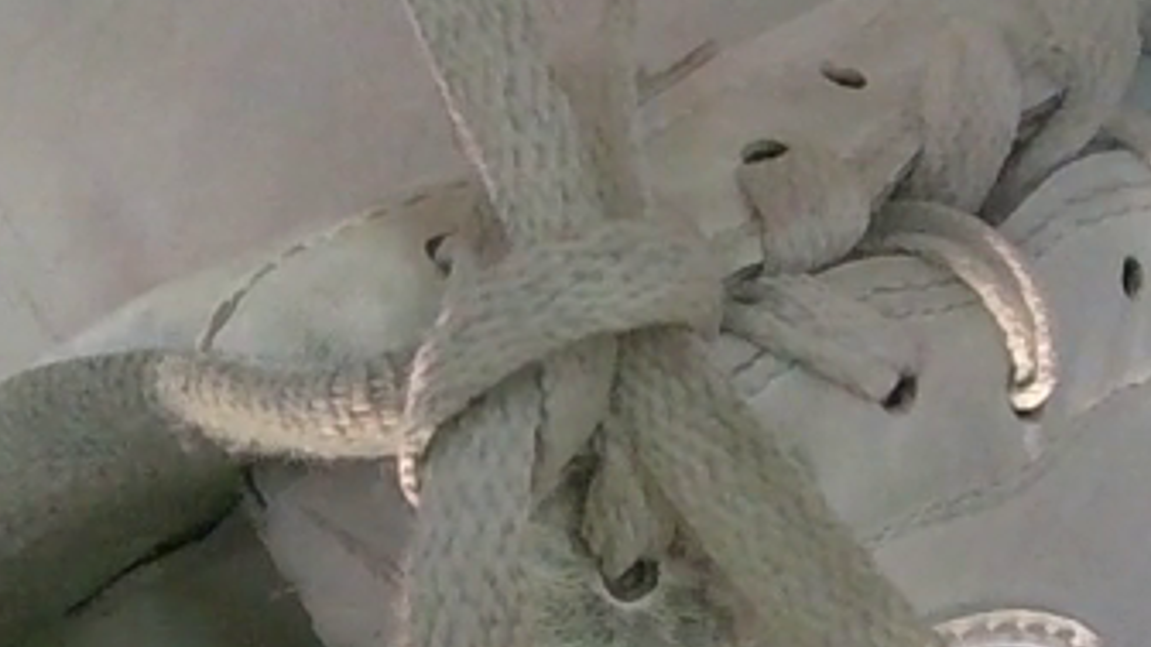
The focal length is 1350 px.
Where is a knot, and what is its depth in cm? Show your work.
Position in the image: (556, 302)
Edges: (406, 397), (720, 311)
Size in pixels = sqrt((720 - 406)**2 + (397 - 311)**2) = 326 px
True size ~ 2.1 cm
Depth = focal length * true size / size in pixels = 1350 * 2.1 / 326 = 8.7 cm
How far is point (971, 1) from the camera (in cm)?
11.4
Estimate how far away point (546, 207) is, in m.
0.09
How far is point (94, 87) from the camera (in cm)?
24.2
